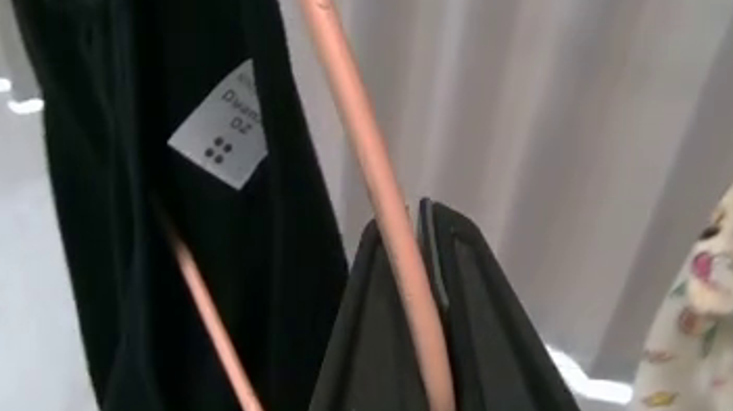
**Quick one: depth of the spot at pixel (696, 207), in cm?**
Approximately 114.2 cm.

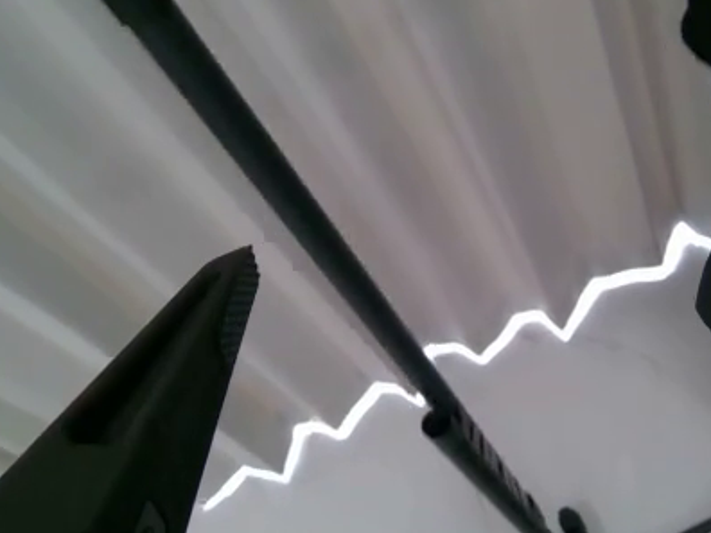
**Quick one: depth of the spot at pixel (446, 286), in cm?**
Approximately 131.2 cm.

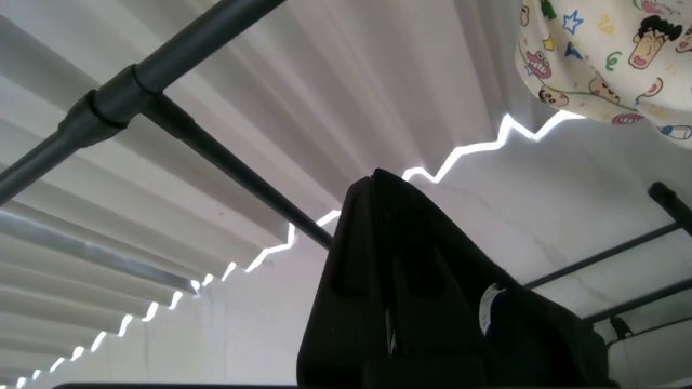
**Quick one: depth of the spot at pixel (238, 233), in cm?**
Approximately 150.3 cm.

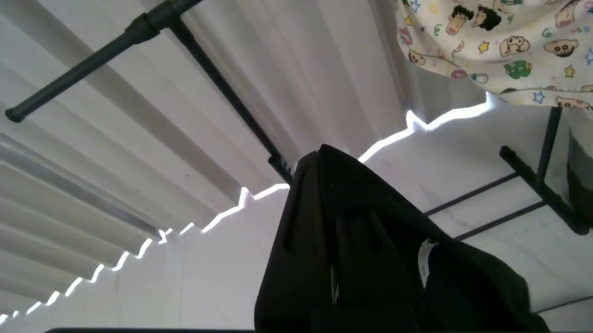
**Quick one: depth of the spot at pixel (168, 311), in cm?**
Approximately 148.6 cm.

